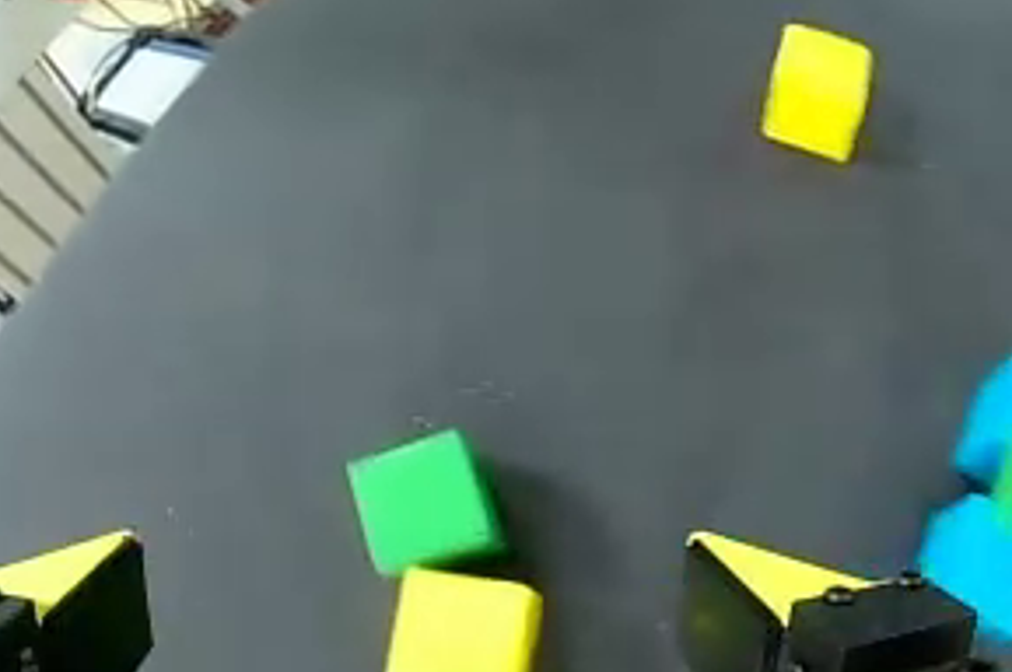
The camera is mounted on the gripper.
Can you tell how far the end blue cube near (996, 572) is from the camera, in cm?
13.4 centimeters

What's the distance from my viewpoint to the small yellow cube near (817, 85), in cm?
21.2 centimeters

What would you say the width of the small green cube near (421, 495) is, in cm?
3.1 centimeters

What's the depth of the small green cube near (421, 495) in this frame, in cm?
17.7 centimeters

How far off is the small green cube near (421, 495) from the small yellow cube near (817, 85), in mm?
176 millimeters

